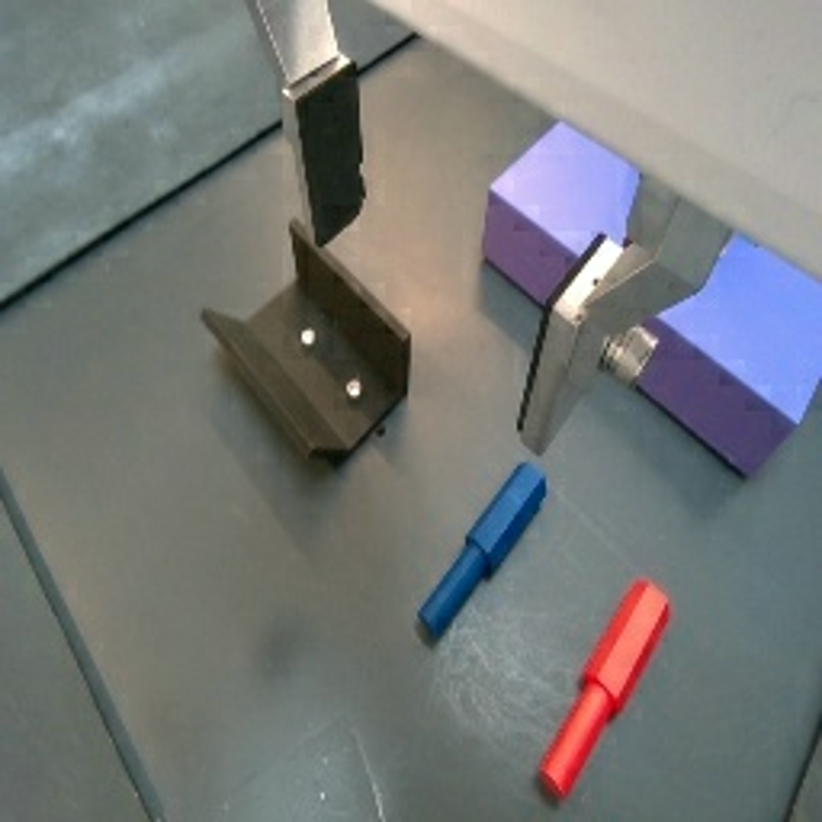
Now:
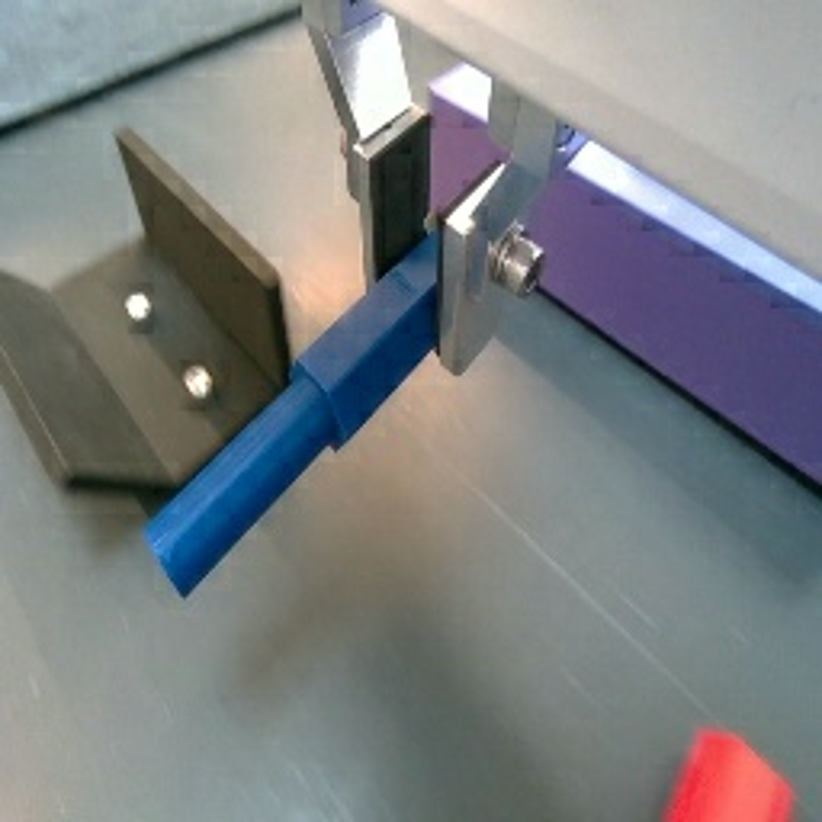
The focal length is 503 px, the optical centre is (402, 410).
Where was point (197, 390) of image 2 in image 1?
[354, 393]
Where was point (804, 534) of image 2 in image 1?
[706, 483]
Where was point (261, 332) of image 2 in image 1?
[393, 360]
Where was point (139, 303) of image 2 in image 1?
[308, 334]
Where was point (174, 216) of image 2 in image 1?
[333, 283]
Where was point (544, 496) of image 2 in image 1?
[557, 458]
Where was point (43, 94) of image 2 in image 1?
[204, 161]
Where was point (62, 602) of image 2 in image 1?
[296, 513]
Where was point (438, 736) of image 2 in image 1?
[500, 582]
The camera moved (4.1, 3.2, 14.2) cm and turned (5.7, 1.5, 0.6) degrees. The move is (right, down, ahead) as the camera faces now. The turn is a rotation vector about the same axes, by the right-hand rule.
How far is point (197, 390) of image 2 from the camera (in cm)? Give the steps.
Match in image 1: (354, 393)
Lens distortion: small
With the camera's turn undone = (354, 393) rotated by (-5.7, -1.5, -0.6) degrees = (341, 444)
Parallax in x = 341 - 197 = 144 px
Pixels from centre = 341 - 402 = -61 px
Depth = (focal length * move right - pixels from centre * move ahead) / parallax = (503 * 4.1 - (-61) * 14.2) / 144 = (2062.3 - (-866.2)) / 144 = 2928.5 / 144 = 20.3 cm
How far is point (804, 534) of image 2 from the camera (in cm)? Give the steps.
Match in image 1: (706, 483)
Lens distortion: small, but non-square pixels can throw off triangulation
Depth by eye ≈ 18.9 cm
